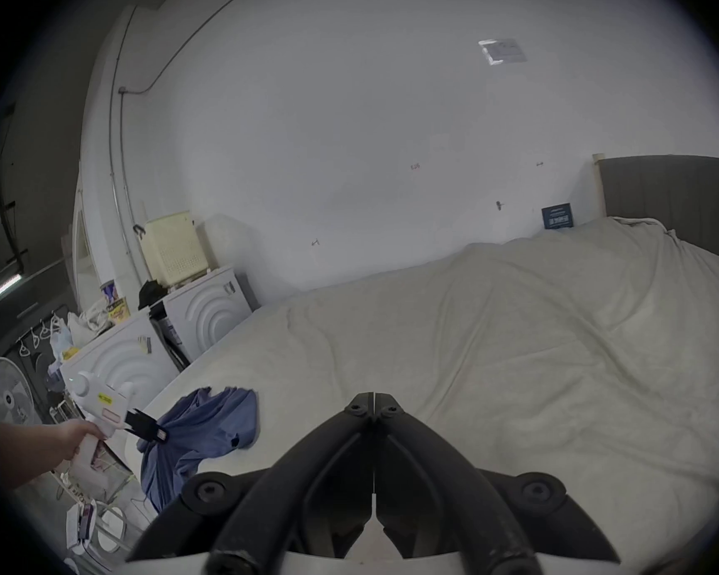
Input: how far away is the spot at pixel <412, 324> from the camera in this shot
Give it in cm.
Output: About 57.3 cm
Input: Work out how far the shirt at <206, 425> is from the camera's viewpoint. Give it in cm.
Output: About 42.5 cm
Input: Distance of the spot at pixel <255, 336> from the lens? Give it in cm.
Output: About 89.3 cm
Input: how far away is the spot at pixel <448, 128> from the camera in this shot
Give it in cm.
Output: About 88.0 cm
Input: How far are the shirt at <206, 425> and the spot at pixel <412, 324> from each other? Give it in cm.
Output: About 57.3 cm
